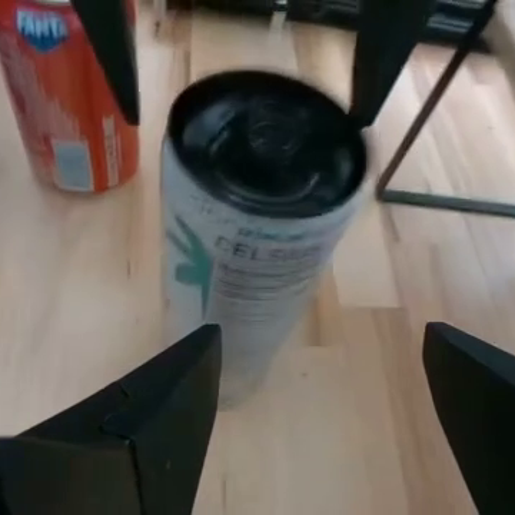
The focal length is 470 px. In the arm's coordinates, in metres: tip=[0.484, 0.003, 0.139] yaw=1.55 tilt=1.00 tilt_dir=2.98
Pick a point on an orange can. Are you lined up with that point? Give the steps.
Orange can: pixel (63, 40)
Spot straight below the gripper: (241, 469)
Offset right in the picture ≈ -0.102 m
Offset up in the picture ≈ 0.141 m
Picture right, in the arm's axes = (cos(yaw), sin(yaw)) = (cos(1.55), sin(1.55)) = (0.021, 1.000)
Picture up, in the arm's axes = (-sin(yaw), cos(yaw)) = (-1.000, 0.021)
Move = offset right · picture right + offset up · picture up = -0.102 · (0.021, 1.000) + 0.141 · (-1.000, 0.021) = (-0.143, -0.099) m
Target = tip + move = (0.484, 0.003) + (-0.143, -0.099) = (0.341, -0.096) m
Distance to move = √((-0.143)² + (-0.099)²) = 0.174 m
Lined up (within 0.02 m)? 0.174 ≥ 0.02, so no
